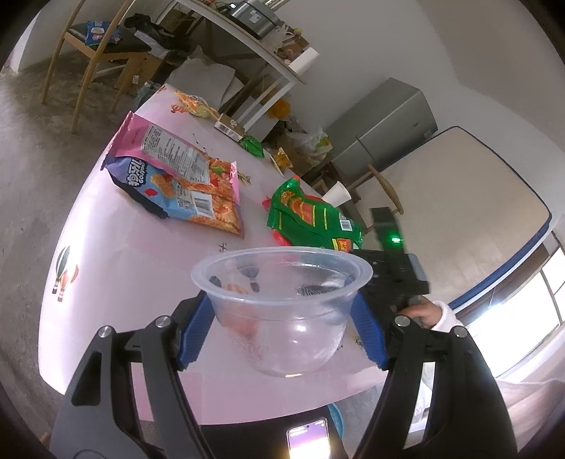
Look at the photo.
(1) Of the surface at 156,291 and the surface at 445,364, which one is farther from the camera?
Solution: The surface at 156,291.
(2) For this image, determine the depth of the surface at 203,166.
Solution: 0.317 m.
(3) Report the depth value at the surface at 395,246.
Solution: 0.176 m.
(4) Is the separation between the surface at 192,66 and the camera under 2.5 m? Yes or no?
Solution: Yes.
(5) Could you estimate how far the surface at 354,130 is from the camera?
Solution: 2.002 m.
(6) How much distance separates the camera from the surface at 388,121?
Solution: 1.752 m.
